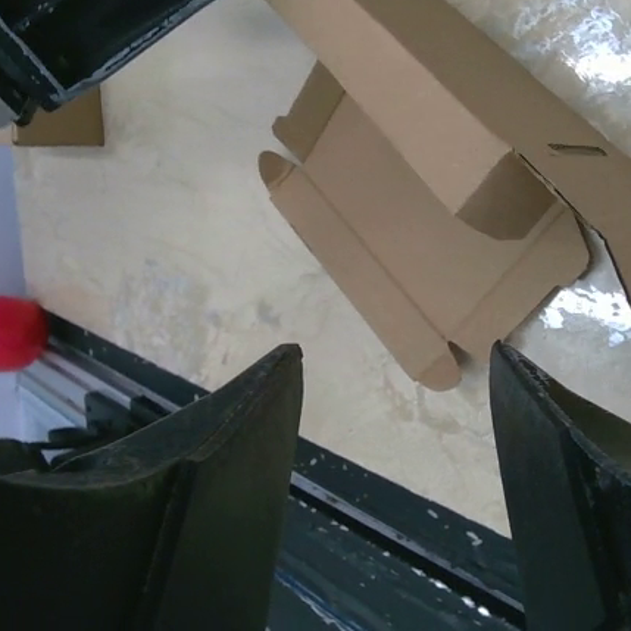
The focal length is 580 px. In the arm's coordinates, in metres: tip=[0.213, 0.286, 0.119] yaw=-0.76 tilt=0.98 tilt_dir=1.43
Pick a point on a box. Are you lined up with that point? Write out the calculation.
Box: pixel (74, 124)
Spot straight below the gripper: (571, 304)
Error right in the picture ≈ -0.378 m
Error up in the picture ≈ 0.102 m
Picture right, in the arm's axes = (cos(yaw), sin(yaw)) = (cos(-0.76), sin(-0.76)) = (0.725, -0.689)
Picture up, in the arm's axes = (-sin(yaw), cos(yaw)) = (0.689, 0.725)
Move = error right × picture right + error up × picture up = -0.378 × (0.725, -0.689) + 0.102 × (0.689, 0.725) = (-0.204, 0.334) m
Goal = tip + move = (0.213, 0.286) + (-0.204, 0.334) = (0.009, 0.620) m
Distance to move = √((-0.204)² + 0.334²) = 0.391 m
Lined up (within 0.02 m)? 0.391 ≥ 0.02, so no
